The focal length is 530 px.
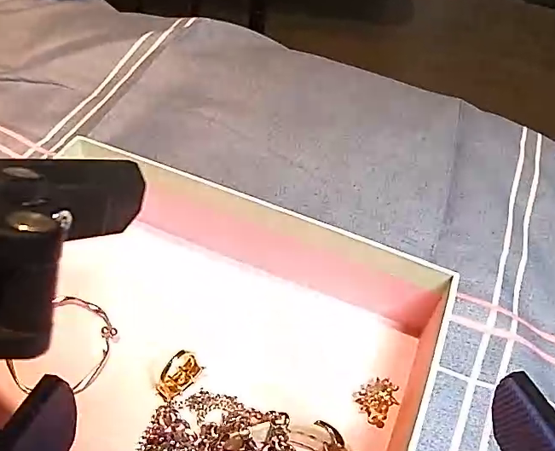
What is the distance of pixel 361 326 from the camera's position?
0.258m

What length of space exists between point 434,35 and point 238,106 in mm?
1510

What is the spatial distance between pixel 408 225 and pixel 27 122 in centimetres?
28.3

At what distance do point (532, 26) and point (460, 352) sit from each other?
2073 millimetres

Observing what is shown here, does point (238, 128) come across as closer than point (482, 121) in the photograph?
Yes

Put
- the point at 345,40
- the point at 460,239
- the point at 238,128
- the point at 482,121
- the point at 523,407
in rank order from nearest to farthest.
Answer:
the point at 523,407 < the point at 460,239 < the point at 238,128 < the point at 482,121 < the point at 345,40

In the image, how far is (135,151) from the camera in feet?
1.103

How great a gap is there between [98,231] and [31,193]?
0.101 ft

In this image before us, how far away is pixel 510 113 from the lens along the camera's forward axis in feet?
4.532

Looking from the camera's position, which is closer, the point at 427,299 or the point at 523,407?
the point at 523,407

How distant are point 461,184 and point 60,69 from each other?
328 mm

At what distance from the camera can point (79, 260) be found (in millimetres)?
268

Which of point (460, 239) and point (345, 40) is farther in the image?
point (345, 40)

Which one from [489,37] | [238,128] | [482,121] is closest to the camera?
[238,128]

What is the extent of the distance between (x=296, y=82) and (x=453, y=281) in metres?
0.240

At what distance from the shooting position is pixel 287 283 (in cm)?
27.1

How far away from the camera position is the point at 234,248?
0.887 feet

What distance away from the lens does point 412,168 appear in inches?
13.59

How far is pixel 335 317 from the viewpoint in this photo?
0.260 metres

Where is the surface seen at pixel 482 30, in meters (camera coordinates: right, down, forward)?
(0.757, -0.724, 1.747)

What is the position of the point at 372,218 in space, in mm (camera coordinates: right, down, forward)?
(57, -4, 310)

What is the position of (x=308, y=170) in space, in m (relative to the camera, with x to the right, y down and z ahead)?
(0.020, -0.035, 0.333)

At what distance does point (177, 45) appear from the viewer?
1.358 feet
